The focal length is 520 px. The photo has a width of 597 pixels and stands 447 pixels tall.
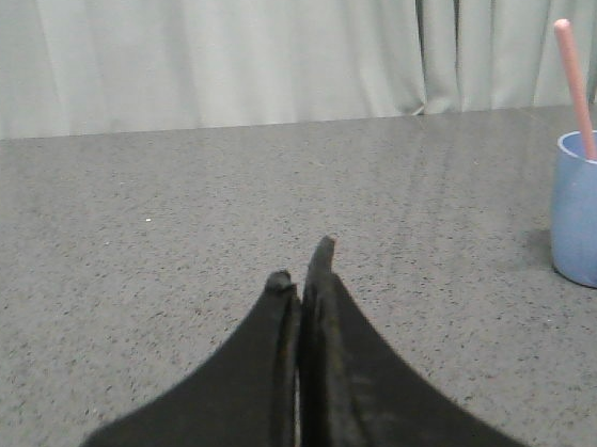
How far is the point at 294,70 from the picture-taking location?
74.5cm

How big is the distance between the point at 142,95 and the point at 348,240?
1.363ft

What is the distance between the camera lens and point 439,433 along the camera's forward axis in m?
0.06

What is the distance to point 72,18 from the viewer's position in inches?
26.17

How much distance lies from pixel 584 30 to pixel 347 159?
45.3 centimetres

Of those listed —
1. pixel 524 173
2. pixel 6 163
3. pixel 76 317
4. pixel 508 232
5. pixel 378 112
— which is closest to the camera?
pixel 76 317

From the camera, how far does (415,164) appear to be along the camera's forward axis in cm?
62.8

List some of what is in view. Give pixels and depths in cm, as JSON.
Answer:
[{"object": "chopstick", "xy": [576, 86], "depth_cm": 31.9}]

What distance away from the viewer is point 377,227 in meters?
0.50

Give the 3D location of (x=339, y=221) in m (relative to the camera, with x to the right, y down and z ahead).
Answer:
(0.040, -0.002, 0.509)

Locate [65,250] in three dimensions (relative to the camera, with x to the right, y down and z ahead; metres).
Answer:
(-0.208, 0.023, 0.478)

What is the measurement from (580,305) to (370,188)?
0.25 m

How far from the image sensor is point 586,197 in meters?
0.37

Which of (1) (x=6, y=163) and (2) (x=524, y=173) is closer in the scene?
(2) (x=524, y=173)

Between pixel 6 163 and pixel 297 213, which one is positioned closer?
pixel 297 213

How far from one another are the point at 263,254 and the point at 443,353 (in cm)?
17.9

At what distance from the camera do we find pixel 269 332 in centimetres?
9.1

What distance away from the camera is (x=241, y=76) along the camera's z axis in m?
0.74
